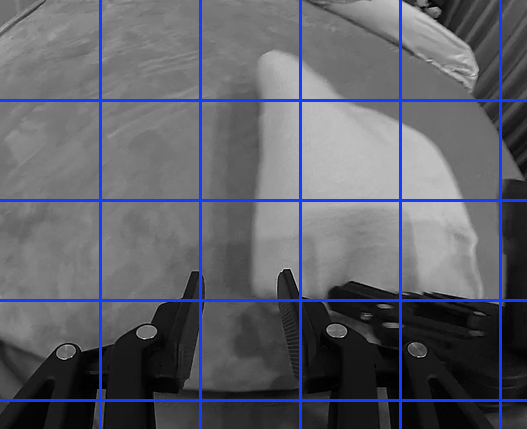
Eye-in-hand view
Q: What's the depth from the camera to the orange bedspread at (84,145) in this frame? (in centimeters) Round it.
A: 23
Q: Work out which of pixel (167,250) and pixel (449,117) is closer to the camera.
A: pixel (167,250)
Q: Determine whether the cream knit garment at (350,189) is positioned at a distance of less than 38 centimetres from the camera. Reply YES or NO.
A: YES
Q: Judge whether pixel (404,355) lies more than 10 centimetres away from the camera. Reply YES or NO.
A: NO
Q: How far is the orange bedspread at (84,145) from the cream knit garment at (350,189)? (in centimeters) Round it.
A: 26
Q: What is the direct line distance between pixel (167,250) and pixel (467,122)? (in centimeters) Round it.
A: 95
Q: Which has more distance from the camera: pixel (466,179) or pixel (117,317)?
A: pixel (466,179)
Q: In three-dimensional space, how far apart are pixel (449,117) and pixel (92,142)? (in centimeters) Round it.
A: 83
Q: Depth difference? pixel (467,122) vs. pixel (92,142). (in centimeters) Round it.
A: 45
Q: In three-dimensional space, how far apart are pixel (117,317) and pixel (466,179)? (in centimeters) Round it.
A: 63
